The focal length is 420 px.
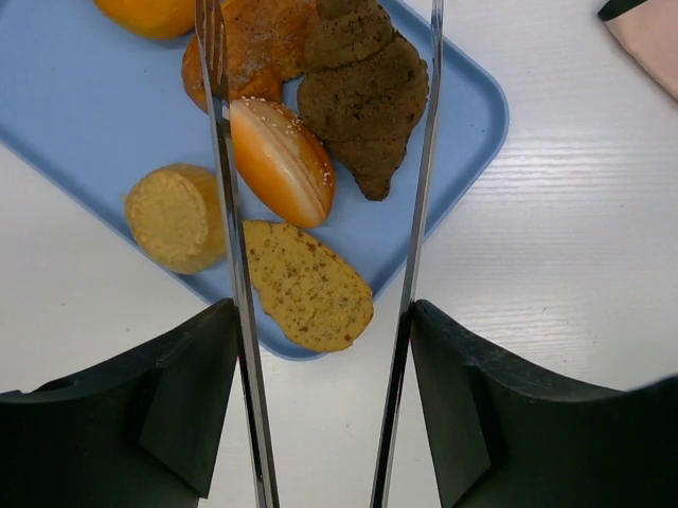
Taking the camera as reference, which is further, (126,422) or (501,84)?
(501,84)

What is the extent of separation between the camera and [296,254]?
0.25 m

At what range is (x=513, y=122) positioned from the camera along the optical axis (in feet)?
0.85

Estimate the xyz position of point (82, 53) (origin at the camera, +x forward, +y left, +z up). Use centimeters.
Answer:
(26.2, 16.6, 13.2)

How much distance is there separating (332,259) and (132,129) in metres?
0.16

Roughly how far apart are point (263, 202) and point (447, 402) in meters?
0.17

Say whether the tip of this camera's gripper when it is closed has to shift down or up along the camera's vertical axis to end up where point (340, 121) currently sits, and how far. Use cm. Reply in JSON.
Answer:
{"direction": "up", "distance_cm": 8.9}

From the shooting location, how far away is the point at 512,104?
0.841 feet

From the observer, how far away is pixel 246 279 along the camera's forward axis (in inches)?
10.88

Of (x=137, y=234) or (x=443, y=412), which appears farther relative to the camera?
(x=137, y=234)

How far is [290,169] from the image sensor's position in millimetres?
216

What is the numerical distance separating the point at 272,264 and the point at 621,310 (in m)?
0.23

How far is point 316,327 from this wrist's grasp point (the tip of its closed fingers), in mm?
109

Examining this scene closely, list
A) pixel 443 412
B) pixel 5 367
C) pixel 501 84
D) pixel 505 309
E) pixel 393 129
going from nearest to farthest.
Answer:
1. pixel 443 412
2. pixel 393 129
3. pixel 501 84
4. pixel 505 309
5. pixel 5 367

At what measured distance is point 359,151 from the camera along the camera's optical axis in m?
0.23

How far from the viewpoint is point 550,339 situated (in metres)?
0.28

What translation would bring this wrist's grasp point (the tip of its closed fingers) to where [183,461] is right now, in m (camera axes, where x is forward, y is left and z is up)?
(-0.055, 0.030, -0.030)

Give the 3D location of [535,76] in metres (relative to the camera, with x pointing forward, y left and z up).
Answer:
(0.253, -0.119, 0.113)

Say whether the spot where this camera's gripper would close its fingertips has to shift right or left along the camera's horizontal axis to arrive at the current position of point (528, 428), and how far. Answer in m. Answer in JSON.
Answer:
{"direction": "right", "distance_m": 0.031}

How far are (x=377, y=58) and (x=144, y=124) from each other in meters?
0.16

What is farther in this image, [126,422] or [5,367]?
[5,367]

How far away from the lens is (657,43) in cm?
24.4

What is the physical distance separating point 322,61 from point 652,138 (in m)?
0.21

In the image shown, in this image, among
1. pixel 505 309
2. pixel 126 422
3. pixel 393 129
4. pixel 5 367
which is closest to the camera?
pixel 126 422

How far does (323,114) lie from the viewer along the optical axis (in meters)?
0.21

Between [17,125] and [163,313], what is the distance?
0.512 ft

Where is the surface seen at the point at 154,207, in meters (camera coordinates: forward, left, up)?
(0.237, 0.108, 0.030)
